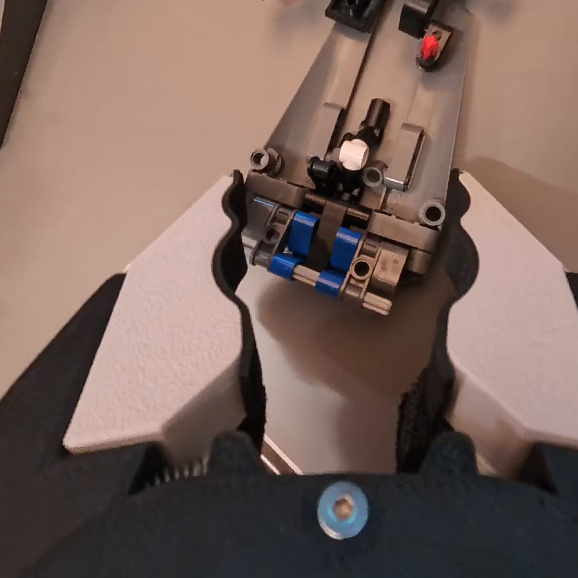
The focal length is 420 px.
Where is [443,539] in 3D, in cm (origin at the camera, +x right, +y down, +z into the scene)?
(1.8, 2.7, 5.0)

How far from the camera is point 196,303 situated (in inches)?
3.43

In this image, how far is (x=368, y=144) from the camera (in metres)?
0.14

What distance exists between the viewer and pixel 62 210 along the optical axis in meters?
0.18

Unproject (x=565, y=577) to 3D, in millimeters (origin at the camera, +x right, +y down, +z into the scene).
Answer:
(29, 30, 46)

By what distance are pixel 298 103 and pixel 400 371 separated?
0.349 feet

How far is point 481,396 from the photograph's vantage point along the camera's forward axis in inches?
2.59

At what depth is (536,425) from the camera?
0.201 feet

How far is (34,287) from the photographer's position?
19.2 cm

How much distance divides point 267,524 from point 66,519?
2.6cm

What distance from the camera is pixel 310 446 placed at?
171 mm

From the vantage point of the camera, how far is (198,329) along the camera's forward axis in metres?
0.08

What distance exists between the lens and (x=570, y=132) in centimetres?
12.9

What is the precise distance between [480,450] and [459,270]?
41 mm

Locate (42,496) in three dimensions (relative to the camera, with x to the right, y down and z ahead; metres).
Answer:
(-0.030, 0.025, 0.064)
